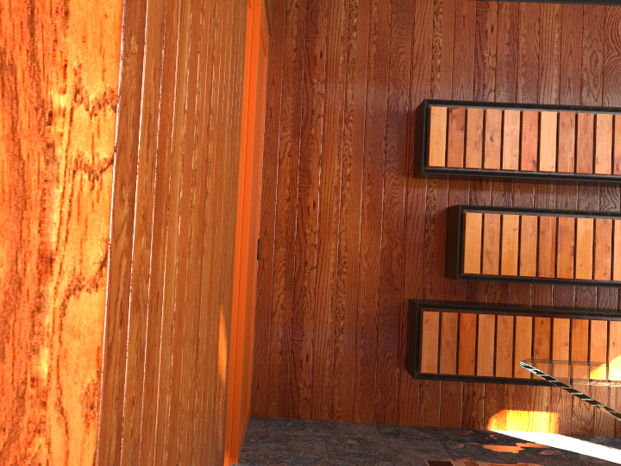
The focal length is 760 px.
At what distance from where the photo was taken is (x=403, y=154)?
428cm

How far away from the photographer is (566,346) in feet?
13.0

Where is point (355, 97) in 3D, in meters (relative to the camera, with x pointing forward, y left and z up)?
(4.28, -0.25, 0.76)

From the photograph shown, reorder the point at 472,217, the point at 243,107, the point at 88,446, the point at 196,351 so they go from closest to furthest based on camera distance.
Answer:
the point at 88,446
the point at 196,351
the point at 243,107
the point at 472,217

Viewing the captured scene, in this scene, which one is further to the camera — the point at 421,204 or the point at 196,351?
the point at 421,204

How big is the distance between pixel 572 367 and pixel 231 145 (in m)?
1.21

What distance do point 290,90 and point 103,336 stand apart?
11.7 feet

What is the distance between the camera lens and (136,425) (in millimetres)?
1017

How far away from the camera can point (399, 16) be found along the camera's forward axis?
4.29 meters

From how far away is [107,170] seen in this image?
82 centimetres

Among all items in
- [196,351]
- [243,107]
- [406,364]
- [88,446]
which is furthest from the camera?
[406,364]

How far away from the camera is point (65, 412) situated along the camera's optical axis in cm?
82

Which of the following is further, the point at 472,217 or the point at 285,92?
the point at 285,92

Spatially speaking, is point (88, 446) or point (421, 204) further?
point (421, 204)

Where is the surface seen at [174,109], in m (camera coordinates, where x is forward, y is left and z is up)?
(1.18, 0.21, 0.19)

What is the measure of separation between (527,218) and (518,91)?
79cm

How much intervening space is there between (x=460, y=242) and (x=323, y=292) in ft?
2.64

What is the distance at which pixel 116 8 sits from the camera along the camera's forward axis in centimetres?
82

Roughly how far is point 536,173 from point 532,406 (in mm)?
1282

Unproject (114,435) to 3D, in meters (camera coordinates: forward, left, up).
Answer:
(0.89, 0.23, -0.23)

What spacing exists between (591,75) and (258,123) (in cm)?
191

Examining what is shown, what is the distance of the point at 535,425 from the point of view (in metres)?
4.27

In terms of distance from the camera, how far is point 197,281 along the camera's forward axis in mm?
1563
